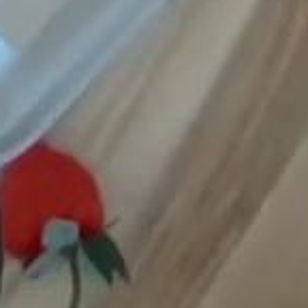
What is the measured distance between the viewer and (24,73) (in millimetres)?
208

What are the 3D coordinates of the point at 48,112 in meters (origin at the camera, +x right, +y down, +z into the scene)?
(-0.032, -0.012, 0.203)

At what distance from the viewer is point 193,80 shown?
22.2 centimetres

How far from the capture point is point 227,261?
22.5 cm

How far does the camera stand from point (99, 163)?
0.215m

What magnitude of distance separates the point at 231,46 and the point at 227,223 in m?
0.057

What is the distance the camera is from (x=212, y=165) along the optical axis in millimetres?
224

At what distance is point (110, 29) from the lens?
0.700ft

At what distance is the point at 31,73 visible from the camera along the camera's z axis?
0.208 meters

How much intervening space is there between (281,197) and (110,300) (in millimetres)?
64

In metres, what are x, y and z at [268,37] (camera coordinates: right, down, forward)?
(0.037, -0.038, 0.228)

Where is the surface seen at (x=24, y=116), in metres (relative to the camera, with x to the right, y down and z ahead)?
(-0.039, -0.011, 0.205)

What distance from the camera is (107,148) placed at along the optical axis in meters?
0.215

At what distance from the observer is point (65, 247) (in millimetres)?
190
